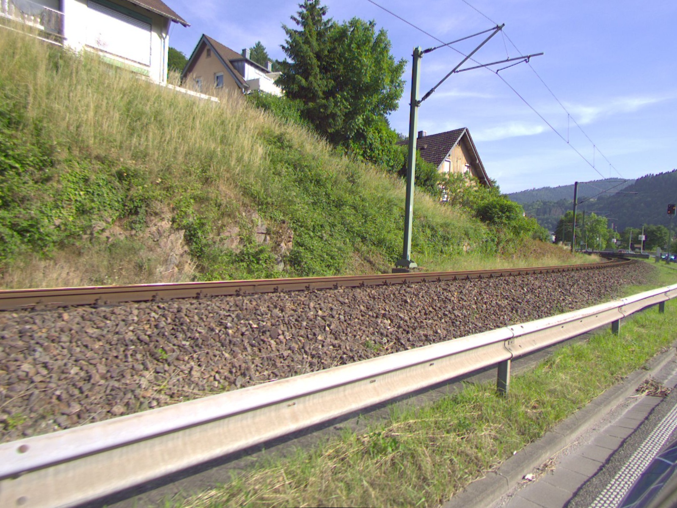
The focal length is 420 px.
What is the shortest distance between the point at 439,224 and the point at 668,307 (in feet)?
49.0

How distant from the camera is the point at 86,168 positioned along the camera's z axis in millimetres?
8646

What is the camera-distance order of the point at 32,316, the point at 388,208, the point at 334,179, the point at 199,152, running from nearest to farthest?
the point at 32,316 → the point at 199,152 → the point at 334,179 → the point at 388,208

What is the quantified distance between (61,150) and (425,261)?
47.6 ft

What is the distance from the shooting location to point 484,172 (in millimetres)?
41652

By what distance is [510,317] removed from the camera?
24.4ft

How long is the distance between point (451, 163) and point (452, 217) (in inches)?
596

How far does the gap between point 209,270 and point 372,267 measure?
6.64 m

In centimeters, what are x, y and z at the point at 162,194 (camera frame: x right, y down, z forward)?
(-405, -132, 961)

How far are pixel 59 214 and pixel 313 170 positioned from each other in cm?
1044

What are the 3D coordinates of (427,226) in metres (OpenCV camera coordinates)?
(4.92, -1.46, 23.34)

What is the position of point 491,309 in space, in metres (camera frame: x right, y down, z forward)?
(2.73, 0.96, 7.54)

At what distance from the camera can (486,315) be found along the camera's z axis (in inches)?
282

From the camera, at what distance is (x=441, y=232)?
24628mm

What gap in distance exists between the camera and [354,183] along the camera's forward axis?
19.6 m

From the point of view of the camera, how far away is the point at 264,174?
1311 cm

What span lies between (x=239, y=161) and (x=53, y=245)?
5.87 m

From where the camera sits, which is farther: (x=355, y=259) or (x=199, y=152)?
(x=355, y=259)

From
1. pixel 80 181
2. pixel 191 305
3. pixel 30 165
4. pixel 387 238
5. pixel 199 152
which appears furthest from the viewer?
pixel 387 238

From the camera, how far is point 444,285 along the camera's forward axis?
25.0ft

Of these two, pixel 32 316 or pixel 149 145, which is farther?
pixel 149 145

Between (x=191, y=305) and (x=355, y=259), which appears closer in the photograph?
(x=191, y=305)

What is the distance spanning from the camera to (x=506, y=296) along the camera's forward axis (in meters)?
8.37
